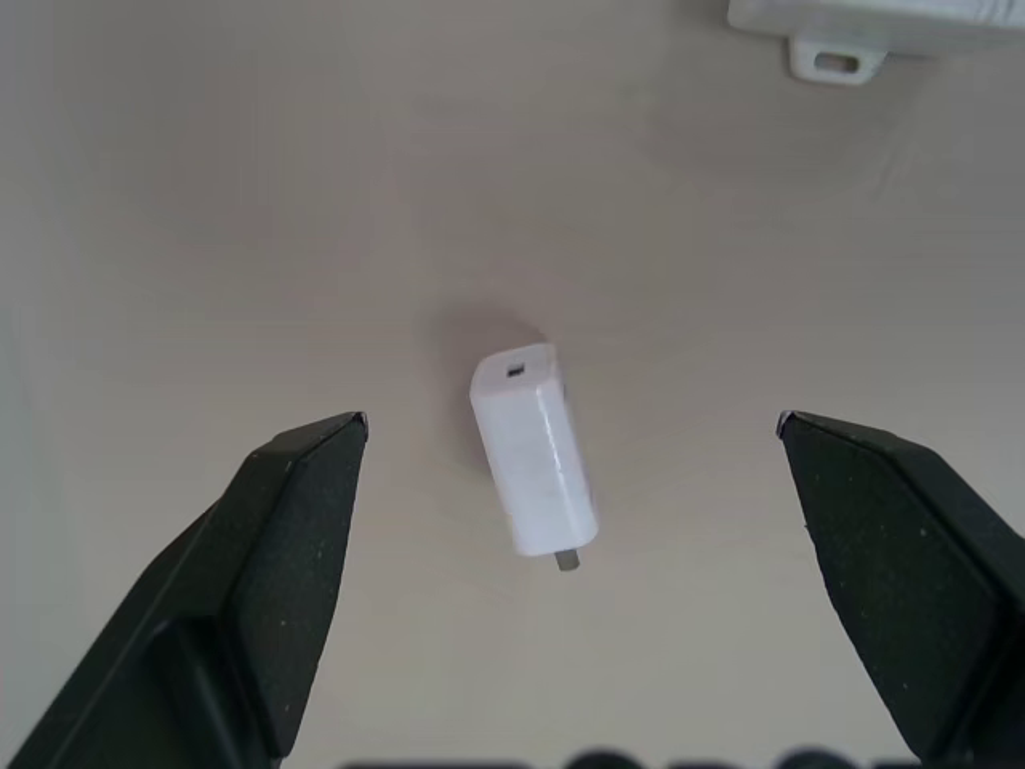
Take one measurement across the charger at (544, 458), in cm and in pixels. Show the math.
Real size ≈ 2.2 cm
Edges: (492, 471), (578, 450)
Size in the image = √((578 − 492)² + (471 − 450)²) = 89 px
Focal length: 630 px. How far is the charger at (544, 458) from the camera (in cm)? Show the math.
Distance = focal length × real size ÷ size in the image = 630 × 2.2 ÷ 89 = 15.6 cm
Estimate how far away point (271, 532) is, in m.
0.066
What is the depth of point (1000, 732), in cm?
6.2
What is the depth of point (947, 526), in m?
0.065
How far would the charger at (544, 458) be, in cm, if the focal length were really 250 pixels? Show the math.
Distance = focal length × real size ÷ size in the image = 250 × 2.2 ÷ 89 = 6.2 cm
